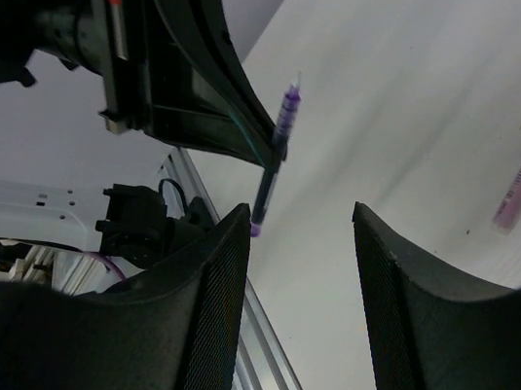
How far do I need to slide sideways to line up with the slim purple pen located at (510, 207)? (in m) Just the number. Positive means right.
+0.149
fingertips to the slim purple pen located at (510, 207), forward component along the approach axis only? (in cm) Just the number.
6.9
